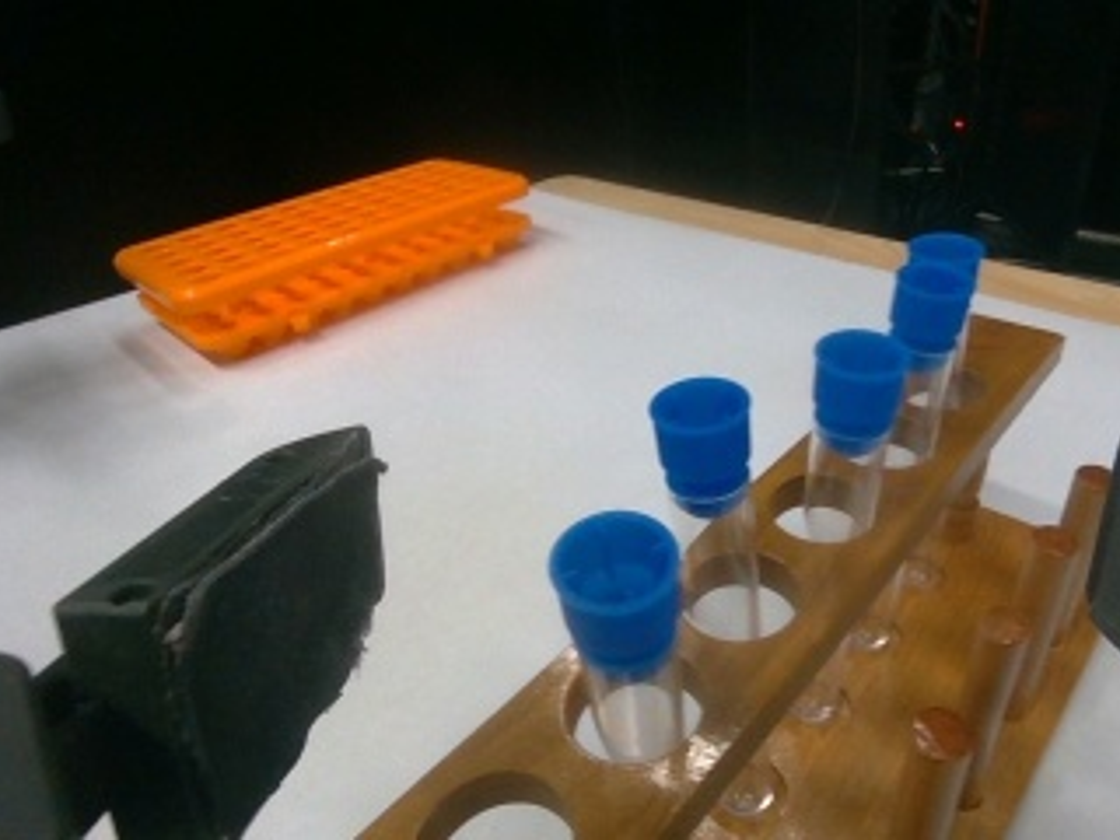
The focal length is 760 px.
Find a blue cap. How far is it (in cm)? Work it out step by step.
Pixel: (614, 558)
Opposite edges: (616, 512), (616, 673)
Apparent span = 673 - 512 = 161 px
Physical span ~ 2.1 cm
Distance from the camera = focal length * physical span / apparent span = 760 * 2.1 / 161 = 9.9 cm
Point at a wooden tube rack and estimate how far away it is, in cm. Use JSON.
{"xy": [519, 761], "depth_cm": 11.5}
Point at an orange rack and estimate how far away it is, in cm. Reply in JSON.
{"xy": [267, 271], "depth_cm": 42.8}
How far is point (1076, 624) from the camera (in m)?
0.21
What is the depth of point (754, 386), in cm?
36.5
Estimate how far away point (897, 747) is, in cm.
18.9
